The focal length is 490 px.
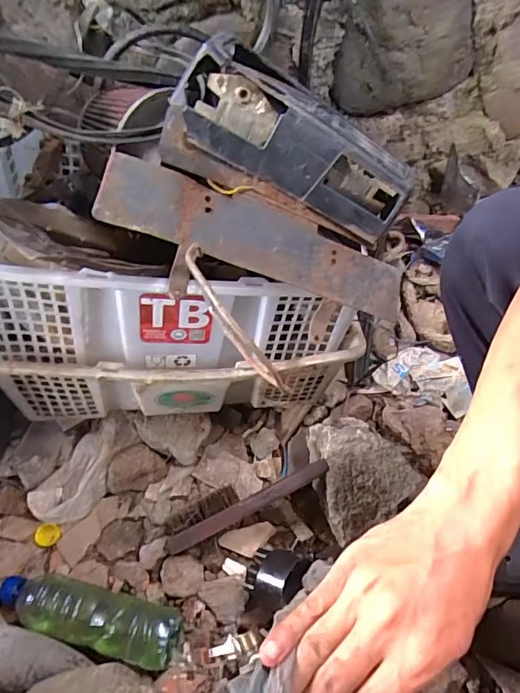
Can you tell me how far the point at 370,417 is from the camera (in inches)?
29.88

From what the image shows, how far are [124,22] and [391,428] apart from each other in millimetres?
692

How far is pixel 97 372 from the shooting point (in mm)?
565

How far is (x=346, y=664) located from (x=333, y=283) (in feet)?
1.240

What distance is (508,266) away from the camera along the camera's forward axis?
398 millimetres

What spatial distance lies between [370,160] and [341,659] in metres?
0.440

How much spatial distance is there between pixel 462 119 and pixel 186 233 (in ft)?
2.202

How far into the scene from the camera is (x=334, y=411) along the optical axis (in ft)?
2.545

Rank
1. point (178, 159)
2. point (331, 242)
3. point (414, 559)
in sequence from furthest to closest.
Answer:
point (331, 242) → point (178, 159) → point (414, 559)

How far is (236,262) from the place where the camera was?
0.493 metres

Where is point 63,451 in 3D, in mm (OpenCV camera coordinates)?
(-292, 161, 758)

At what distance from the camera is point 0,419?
26.78 inches

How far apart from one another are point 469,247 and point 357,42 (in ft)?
1.791

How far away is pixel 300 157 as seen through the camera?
1.657ft

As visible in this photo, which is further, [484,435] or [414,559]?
[484,435]

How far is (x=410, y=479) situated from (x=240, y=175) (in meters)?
0.448

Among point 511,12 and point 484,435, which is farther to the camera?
point 511,12

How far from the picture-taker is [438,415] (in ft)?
2.395

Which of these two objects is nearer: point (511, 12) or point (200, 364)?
point (200, 364)

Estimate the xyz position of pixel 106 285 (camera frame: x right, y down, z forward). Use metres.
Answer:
(-0.149, -0.059, 0.497)

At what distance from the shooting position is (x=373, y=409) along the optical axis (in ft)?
2.518

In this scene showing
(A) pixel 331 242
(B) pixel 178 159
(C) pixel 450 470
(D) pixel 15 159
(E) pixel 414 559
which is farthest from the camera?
(D) pixel 15 159

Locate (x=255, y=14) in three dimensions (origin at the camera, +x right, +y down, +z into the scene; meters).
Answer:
(-0.003, -0.493, 0.744)
